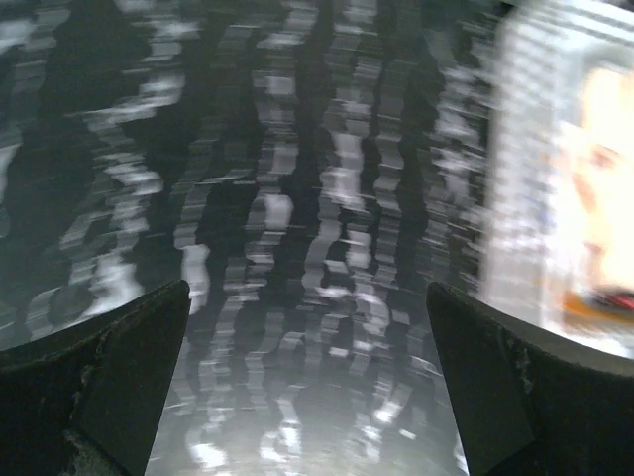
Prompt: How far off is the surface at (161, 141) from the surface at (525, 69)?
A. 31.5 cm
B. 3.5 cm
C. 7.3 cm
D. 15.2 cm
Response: A. 31.5 cm

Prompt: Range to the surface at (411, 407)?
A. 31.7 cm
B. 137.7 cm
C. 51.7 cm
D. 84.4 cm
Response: A. 31.7 cm

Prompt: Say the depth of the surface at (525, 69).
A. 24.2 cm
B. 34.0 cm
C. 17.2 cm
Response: B. 34.0 cm

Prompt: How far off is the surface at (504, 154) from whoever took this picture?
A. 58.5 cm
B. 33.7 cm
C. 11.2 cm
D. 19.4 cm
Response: B. 33.7 cm

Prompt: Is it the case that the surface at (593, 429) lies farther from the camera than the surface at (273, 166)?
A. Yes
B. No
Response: B. No

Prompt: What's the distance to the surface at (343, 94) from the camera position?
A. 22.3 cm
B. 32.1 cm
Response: B. 32.1 cm

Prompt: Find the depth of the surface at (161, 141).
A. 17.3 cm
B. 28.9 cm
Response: B. 28.9 cm

